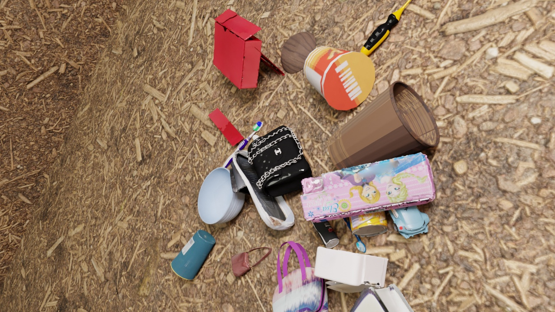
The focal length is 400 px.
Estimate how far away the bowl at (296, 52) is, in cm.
105.7
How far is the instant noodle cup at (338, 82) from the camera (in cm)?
87.3
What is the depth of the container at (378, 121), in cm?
74.2
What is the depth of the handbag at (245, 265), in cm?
95.7
